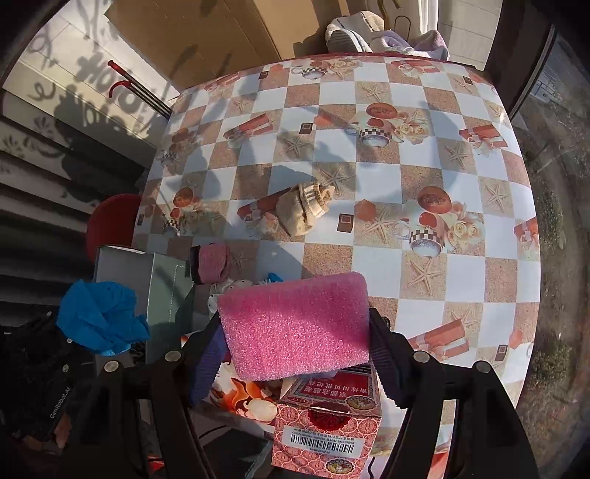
Q: Could you check which is nearer to the camera, the spot at pixel column 446, row 95 or the spot at pixel column 319, row 396?
A: The spot at pixel column 319, row 396.
Q: How much distance separates the camera from the spot at pixel column 176, row 373? Answer in cm.
A: 6.5 centimetres.
Q: Tell me if the spot at pixel column 441, row 241 is nearer to the camera than 60 centimetres. (Y/N)
A: Y.
Q: how much farther is the spot at pixel column 205, row 107 compared to the spot at pixel column 416, row 143
Answer in cm.
A: 13.0 centimetres.
Q: Would you say the spot at pixel column 401, row 399 lies more than 3 centimetres from where the camera is? (Y/N)
A: Y.
Q: Not the pixel distance, the real one: how far is the spot at pixel column 446, row 95 from the spot at pixel column 401, row 399? Answer in cm.
A: 46.9 centimetres.
